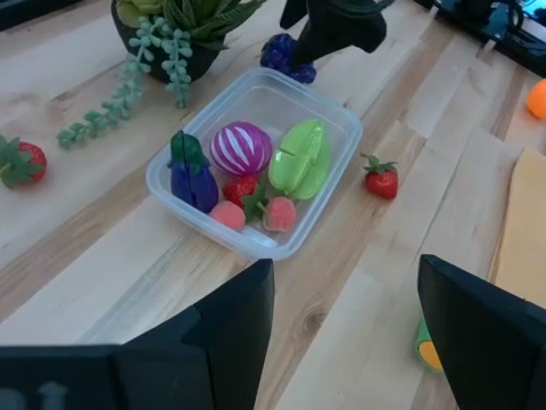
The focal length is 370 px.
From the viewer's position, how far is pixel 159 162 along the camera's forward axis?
0.886ft

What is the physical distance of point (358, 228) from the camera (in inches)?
13.29

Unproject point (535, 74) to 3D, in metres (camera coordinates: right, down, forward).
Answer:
(0.431, -0.215, 0.562)

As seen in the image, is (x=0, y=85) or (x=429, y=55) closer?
(x=0, y=85)

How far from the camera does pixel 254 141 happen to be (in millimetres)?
302

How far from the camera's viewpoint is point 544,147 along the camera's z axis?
0.46m

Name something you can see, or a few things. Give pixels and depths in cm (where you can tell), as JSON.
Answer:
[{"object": "strawberry", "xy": [381, 179], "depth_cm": 34.3}, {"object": "clear tupperware", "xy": [313, 222]}, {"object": "leafy green plant", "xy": [176, 34], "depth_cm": 32.4}]

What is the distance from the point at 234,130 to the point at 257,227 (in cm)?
8.1

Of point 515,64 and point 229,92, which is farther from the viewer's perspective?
point 515,64

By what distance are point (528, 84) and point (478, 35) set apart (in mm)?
113

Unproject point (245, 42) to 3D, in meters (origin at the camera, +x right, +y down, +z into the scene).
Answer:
(-0.032, -0.195, 0.449)

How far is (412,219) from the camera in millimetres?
354

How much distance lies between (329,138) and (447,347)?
0.951 ft

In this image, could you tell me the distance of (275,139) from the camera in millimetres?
376

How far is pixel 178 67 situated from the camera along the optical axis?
330mm

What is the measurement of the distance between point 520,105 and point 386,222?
0.34 metres

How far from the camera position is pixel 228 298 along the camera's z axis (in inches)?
3.10
